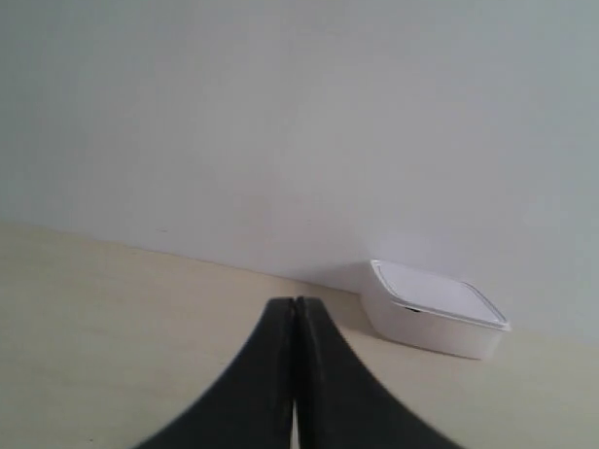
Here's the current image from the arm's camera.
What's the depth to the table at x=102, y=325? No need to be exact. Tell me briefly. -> Maybe 0.50 m.
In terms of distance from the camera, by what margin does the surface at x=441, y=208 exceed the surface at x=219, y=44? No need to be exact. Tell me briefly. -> Roughly 0.13 m.
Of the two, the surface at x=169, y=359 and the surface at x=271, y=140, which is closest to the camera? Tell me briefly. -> Pretty sure it's the surface at x=169, y=359.
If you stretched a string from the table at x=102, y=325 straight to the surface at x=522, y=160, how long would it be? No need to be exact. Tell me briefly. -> I'd say 0.60 m.
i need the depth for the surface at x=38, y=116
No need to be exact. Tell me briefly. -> 0.60 m, roughly.
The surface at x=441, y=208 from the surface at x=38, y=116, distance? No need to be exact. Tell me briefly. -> Estimated: 0.56 m.
